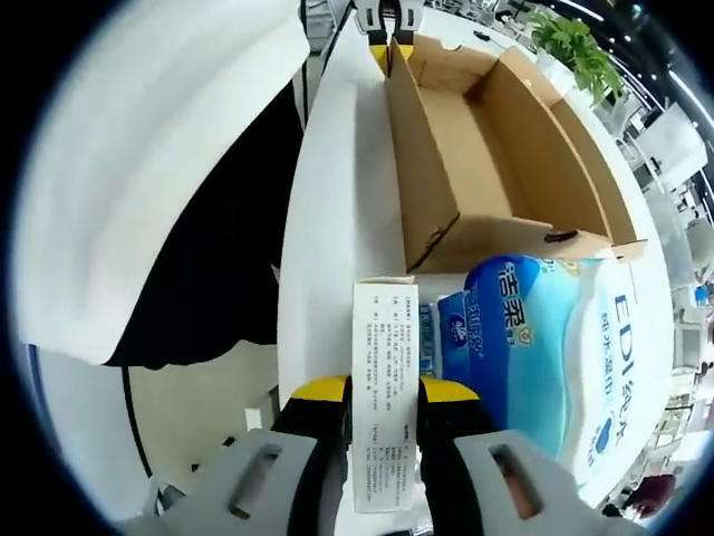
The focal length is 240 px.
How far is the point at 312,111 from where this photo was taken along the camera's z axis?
22.2 centimetres

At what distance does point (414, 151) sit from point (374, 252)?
0.083m

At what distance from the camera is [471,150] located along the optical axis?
0.752 ft

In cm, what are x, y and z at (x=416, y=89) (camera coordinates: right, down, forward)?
(3.0, -12.9, 12.6)

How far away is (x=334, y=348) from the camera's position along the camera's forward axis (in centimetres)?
15.9

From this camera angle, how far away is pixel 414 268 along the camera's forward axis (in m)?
0.168

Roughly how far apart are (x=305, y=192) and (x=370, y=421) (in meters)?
0.179

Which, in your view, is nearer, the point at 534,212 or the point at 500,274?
the point at 500,274

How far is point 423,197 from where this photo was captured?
136 mm

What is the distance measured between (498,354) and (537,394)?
0.025m

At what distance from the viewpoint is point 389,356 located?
0.090 m

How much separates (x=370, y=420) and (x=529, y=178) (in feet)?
0.877

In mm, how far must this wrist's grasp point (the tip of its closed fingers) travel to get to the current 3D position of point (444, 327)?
41

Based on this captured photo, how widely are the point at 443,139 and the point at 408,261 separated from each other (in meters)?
0.161

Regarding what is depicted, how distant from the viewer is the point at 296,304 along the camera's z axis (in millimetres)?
164

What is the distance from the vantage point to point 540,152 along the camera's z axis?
0.177 m

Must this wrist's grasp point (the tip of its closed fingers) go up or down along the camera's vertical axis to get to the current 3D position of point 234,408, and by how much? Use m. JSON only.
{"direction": "down", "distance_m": 0.482}

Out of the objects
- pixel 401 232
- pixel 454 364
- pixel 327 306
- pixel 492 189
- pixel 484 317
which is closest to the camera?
pixel 484 317

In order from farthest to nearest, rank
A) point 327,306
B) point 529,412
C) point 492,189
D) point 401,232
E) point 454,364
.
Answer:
point 492,189 > point 401,232 > point 327,306 > point 454,364 > point 529,412

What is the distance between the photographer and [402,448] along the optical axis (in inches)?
3.12

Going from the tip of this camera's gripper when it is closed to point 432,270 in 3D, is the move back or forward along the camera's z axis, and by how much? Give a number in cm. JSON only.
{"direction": "forward", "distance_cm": 4.5}

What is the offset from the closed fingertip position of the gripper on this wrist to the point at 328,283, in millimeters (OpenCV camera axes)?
(-45, -49, 44)

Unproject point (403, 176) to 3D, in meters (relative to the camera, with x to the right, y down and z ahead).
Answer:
(0.024, -0.081, 0.185)

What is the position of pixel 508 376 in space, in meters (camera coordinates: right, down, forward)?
(0.053, 0.041, 0.076)

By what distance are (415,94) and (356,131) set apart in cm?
10.4

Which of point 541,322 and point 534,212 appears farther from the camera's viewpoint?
point 534,212

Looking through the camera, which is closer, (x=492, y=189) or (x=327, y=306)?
(x=327, y=306)
